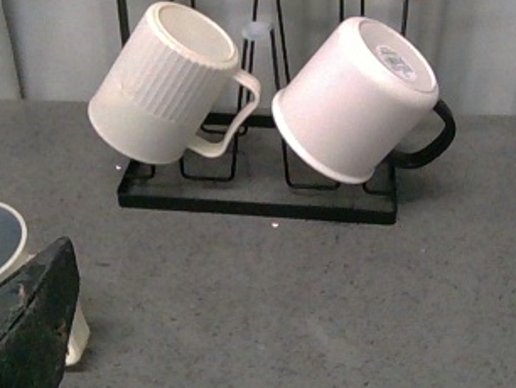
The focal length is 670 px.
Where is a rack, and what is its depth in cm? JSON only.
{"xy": [260, 179], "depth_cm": 57.9}
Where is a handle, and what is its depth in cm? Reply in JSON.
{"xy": [208, 147], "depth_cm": 52.5}
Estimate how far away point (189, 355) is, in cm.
42.4
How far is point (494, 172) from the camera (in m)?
0.602
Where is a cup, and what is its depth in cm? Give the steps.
Pixel: (171, 71)
Endpoints: (134, 159), (222, 27)
Span in pixels = √((222 - 134)² + (159 - 27)²) = 159 px
Real span ≈ 11.8 cm
Distance = focal length · real span / span in pixels = 670 · 11.8 / 159 = 49.7 cm
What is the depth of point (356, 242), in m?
0.519
